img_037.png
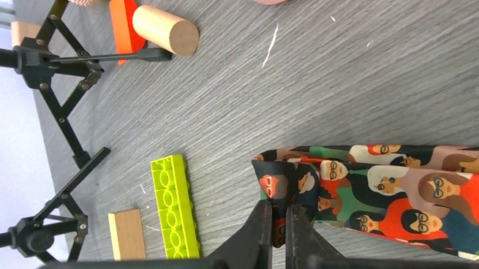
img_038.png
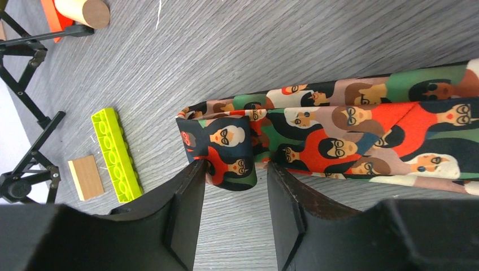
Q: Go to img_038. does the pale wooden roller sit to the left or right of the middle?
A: left
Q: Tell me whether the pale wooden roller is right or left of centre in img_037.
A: left
